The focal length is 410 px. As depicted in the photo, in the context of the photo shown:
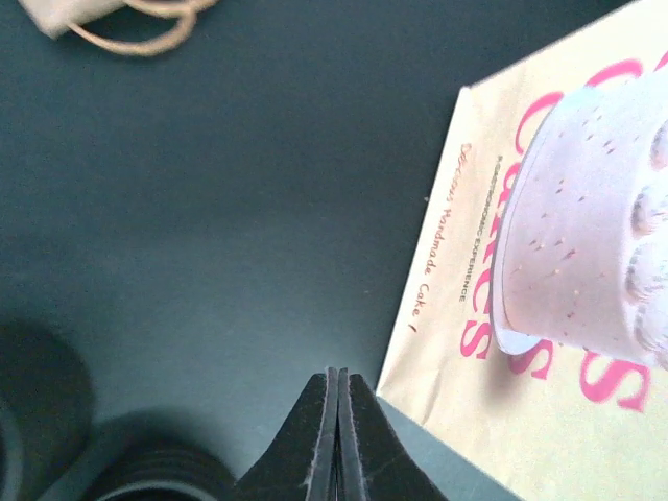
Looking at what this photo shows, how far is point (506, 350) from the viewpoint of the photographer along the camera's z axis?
0.168 m

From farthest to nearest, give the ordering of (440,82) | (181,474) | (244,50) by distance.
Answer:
1. (440,82)
2. (244,50)
3. (181,474)

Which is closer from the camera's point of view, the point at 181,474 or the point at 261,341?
the point at 181,474

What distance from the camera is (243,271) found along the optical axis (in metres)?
0.238

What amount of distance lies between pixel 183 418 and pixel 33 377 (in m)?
0.077

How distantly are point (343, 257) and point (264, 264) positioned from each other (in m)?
0.048

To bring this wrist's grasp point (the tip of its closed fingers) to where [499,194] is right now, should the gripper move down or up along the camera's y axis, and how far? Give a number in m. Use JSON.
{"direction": "up", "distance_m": 0.062}

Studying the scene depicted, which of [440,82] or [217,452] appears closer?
[217,452]

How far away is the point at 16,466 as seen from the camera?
0.483ft

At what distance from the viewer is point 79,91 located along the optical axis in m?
0.225

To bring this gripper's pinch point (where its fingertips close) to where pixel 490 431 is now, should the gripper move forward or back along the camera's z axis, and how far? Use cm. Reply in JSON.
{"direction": "forward", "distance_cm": 6.6}

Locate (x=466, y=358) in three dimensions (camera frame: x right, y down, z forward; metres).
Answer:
(0.061, 0.049, 0.190)

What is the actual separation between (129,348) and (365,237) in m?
0.149

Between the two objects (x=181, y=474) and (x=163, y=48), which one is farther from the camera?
(x=163, y=48)

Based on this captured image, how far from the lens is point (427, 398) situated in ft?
0.672

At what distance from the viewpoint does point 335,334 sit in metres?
0.248

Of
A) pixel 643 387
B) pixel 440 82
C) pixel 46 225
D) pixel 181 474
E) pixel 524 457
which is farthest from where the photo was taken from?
pixel 440 82

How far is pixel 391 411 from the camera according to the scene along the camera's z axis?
252 millimetres

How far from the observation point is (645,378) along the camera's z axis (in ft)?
0.385

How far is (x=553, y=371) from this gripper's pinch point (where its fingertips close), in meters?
0.093

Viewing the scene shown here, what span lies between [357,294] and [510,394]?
0.369 feet

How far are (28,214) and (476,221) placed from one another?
0.778 ft

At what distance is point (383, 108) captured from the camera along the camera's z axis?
0.264 metres

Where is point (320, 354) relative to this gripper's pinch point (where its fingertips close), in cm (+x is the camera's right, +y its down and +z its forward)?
(-0.9, 2.8, 15.0)

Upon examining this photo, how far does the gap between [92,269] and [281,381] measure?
12.2cm

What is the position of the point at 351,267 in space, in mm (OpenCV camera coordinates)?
(10, 9, 253)

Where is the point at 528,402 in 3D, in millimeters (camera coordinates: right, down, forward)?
(71, 55, 150)
